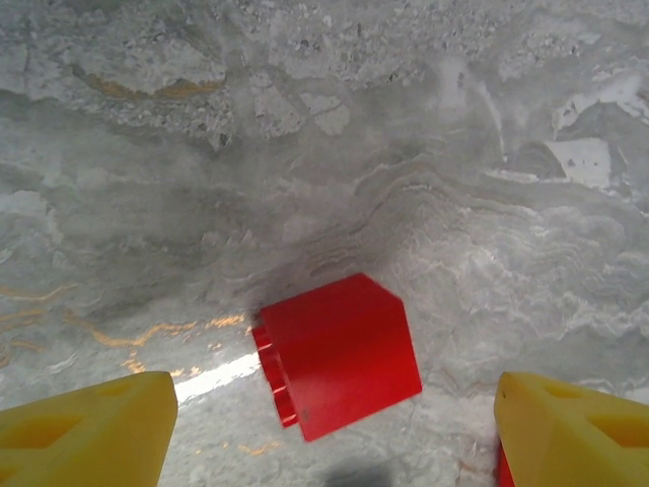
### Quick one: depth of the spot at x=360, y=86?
12.9 cm

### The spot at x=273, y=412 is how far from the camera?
14.2 cm

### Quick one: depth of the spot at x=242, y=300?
13.1 cm

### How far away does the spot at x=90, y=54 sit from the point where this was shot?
10.7 cm

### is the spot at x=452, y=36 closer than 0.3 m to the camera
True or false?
true

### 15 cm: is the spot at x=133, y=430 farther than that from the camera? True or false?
false

